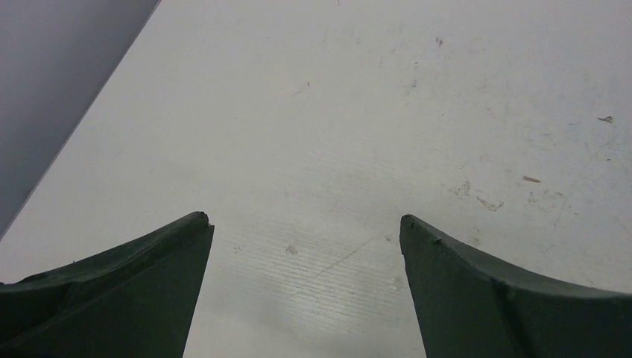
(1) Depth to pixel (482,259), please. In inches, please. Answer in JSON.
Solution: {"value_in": 3.6}
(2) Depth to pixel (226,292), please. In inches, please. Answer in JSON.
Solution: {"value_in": 9.0}
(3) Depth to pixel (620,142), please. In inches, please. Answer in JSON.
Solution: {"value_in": 10.1}
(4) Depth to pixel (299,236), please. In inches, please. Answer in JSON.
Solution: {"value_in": 9.5}
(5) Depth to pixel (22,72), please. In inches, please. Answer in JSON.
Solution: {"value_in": 10.9}
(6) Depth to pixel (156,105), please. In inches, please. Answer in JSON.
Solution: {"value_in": 11.8}
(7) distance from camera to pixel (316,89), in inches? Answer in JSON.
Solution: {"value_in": 11.6}
